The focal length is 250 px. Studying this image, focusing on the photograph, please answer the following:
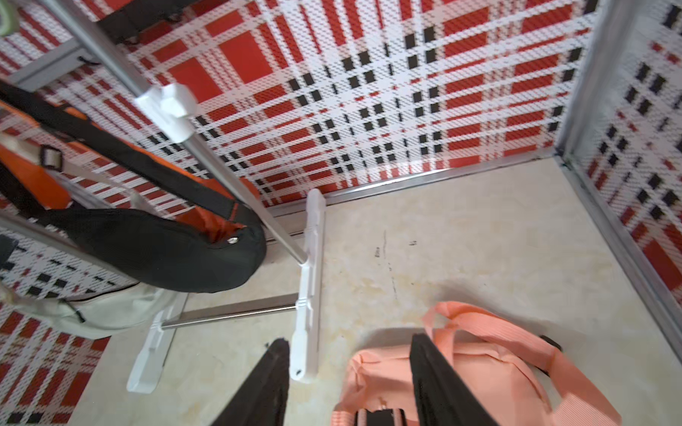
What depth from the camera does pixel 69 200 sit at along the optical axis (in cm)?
41.3

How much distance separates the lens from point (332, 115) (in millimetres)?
539

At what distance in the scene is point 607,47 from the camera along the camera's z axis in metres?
0.374

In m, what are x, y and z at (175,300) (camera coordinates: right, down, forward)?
(-0.408, 0.203, 0.636)

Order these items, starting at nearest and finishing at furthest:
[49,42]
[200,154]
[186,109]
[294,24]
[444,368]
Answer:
1. [444,368]
2. [186,109]
3. [200,154]
4. [294,24]
5. [49,42]

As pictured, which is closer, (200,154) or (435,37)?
(200,154)

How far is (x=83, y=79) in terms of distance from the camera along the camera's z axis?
0.487m

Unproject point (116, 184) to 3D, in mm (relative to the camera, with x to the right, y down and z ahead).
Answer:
(-606, -71, 702)

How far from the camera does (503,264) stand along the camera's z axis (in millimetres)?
435

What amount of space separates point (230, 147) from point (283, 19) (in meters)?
0.306

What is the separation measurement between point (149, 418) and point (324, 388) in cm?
38.5

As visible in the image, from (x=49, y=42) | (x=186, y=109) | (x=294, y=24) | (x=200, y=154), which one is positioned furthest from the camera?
(x=49, y=42)

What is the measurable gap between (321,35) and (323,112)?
14.0 centimetres

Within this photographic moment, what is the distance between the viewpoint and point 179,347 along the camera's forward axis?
589mm

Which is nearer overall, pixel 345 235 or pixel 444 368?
pixel 444 368

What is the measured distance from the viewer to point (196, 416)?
486 mm

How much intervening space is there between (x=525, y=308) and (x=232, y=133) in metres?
0.647

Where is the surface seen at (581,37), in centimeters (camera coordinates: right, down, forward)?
(37.9, -25.8, 38.8)

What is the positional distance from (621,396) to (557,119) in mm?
438

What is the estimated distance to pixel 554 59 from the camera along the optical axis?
0.416 meters

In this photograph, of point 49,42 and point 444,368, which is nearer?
point 444,368

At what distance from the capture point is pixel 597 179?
1.576ft

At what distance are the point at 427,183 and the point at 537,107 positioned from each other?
0.242m
